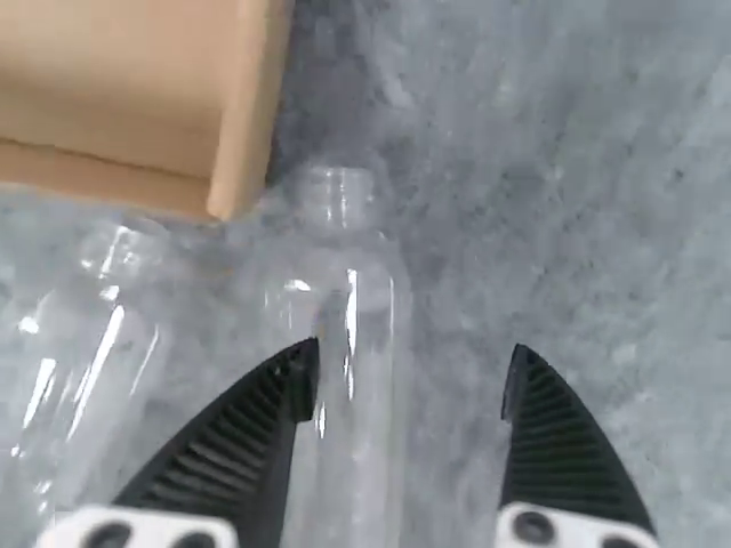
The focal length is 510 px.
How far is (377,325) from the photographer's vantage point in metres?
0.16

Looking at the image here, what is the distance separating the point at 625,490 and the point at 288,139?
0.12 m

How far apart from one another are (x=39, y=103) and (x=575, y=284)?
0.17 meters

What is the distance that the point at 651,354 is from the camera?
0.17 metres

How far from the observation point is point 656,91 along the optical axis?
15.1 centimetres

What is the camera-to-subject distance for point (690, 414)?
181 millimetres

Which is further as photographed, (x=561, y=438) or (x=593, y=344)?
(x=593, y=344)

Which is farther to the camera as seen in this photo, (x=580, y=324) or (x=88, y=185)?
(x=580, y=324)

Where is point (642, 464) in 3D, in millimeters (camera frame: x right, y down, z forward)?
(95, 68, 185)

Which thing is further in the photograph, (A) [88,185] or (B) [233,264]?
(B) [233,264]

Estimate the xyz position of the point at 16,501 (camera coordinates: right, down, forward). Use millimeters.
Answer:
(-119, 76, 170)

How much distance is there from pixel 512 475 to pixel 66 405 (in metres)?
0.14

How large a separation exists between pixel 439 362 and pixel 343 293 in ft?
0.13

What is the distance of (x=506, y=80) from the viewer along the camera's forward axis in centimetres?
14.8

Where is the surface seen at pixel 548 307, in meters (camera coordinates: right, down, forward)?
(0.056, 0.011, 0.167)

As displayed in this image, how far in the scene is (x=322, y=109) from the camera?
0.482ft

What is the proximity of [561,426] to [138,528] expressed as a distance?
0.244 ft

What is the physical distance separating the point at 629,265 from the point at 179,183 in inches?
5.40

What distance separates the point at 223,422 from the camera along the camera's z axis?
0.10m

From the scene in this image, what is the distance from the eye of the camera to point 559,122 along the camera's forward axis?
0.498ft

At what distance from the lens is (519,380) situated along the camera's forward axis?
0.12m
